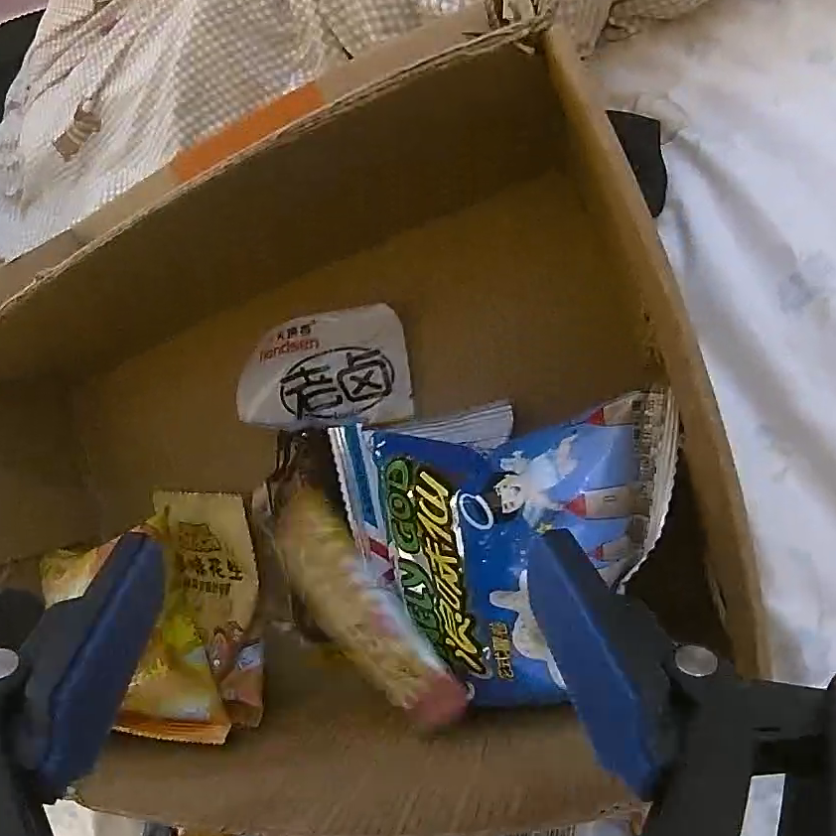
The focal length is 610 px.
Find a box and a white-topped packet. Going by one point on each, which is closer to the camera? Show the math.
Box: at (688, 358), depth: about 10.6 cm
White-topped packet: at (341, 376), depth: about 23.0 cm
Depths: 10.6 < 23.0
Answer: box
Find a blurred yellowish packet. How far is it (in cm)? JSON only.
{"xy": [360, 605], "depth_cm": 19.7}
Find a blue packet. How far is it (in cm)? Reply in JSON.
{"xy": [499, 546], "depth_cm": 15.6}
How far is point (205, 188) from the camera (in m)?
0.146
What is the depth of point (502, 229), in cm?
21.2
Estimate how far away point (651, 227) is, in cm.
10.8
